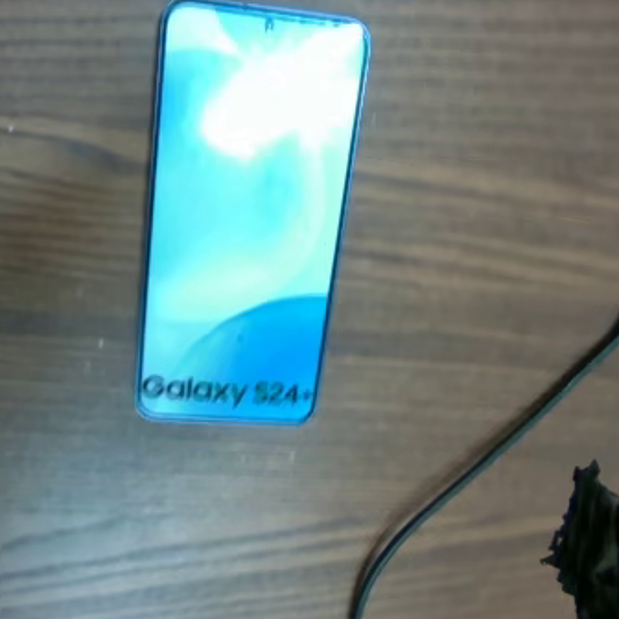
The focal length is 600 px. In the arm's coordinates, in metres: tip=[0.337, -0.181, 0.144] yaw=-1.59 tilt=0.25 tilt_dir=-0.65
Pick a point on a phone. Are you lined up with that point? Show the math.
Phone: at (264, 65)
Where the gripper would land: (181, 305)
Offset right in the image ≈ 0.030 m
Offset up in the image ≈ 0.089 m
Image right, in the arm's axes = (cos(yaw), sin(yaw)) = (cos(-1.59), sin(-1.59)) = (-0.019, -1.000)
Image up, in the arm's axes = (-sin(yaw), cos(yaw)) = (1.000, -0.019)
Move = offset right * image right + offset up * image up = 0.030 * (-0.019, -1.000) + 0.089 * (1.000, -0.019) = (0.088, -0.032) m
Goal = tip + move = (0.337, -0.181) + (0.088, -0.032) = (0.425, -0.213) m
Distance to move = sqrt(0.088^2 + (-0.032)^2) = 0.094 m
Lined up (within 0.02 m)? 0.094 >= 0.02, so no
